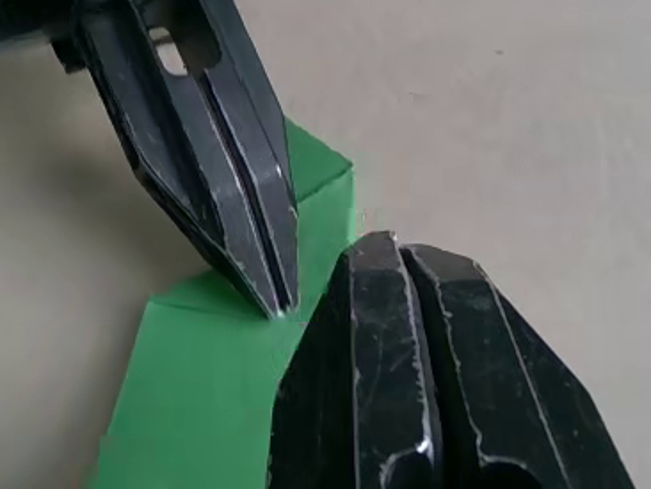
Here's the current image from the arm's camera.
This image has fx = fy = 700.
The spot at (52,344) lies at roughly 14.4 cm from the camera.
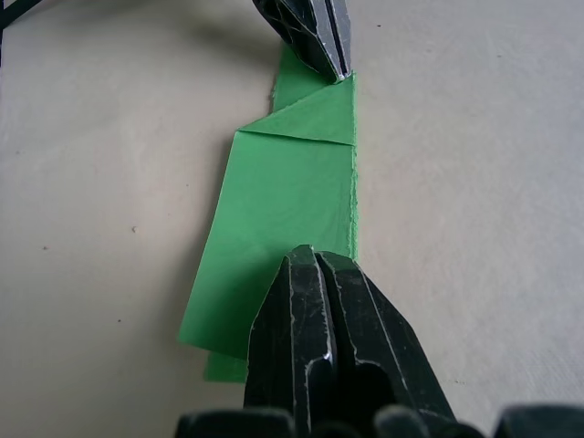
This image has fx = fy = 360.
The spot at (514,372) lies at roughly 9.1 cm from the camera.
